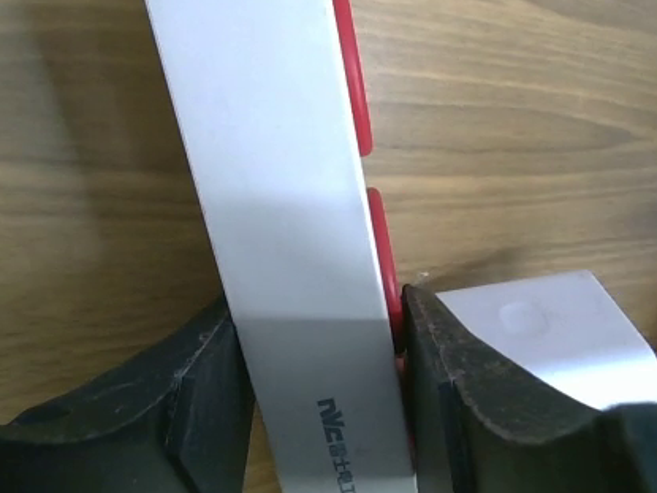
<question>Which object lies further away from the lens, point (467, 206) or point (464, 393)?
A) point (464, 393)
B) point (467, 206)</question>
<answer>B</answer>
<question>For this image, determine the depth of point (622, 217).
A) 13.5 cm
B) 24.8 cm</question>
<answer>B</answer>
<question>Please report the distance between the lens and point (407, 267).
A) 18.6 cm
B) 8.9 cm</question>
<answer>A</answer>
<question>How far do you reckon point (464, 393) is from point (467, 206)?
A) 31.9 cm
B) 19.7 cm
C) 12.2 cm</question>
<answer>C</answer>
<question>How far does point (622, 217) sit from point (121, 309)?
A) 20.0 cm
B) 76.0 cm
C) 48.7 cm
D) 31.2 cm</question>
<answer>A</answer>
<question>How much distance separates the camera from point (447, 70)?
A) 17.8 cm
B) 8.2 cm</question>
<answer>A</answer>
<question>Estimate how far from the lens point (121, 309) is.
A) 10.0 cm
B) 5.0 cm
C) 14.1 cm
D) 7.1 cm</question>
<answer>C</answer>
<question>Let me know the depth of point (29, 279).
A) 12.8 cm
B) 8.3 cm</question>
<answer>A</answer>
